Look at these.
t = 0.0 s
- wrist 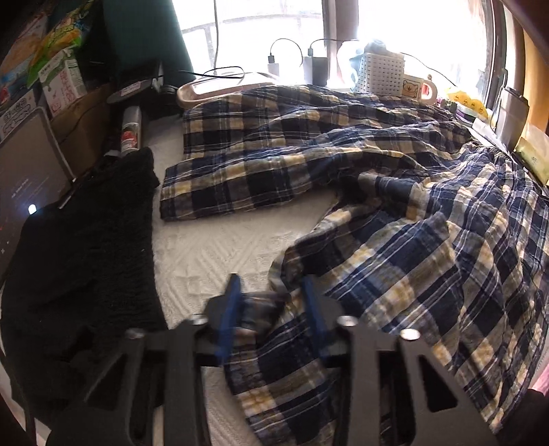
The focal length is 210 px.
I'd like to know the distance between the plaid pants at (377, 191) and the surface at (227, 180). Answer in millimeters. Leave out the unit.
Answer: 114
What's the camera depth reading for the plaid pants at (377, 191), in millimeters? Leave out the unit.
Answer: 132
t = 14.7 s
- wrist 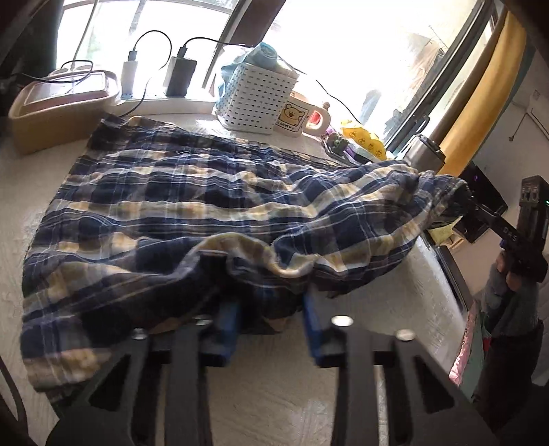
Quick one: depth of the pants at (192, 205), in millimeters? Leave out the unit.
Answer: 146
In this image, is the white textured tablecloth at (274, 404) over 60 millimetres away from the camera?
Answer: yes
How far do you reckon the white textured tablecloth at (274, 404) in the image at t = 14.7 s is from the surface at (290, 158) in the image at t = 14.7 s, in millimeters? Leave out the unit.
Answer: 261
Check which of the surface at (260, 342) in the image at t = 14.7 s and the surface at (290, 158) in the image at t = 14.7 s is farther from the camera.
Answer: surface at (290, 158) in the image at t = 14.7 s
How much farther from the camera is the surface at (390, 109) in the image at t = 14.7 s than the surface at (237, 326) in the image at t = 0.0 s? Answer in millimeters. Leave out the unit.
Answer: 1187
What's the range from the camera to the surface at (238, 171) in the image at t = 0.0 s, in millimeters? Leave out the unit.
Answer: 163
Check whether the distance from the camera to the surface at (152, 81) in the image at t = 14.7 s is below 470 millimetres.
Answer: yes
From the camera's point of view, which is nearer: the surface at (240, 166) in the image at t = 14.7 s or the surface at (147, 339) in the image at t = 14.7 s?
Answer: surface at (147, 339) in the image at t = 14.7 s
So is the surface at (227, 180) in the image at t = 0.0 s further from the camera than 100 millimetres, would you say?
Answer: yes
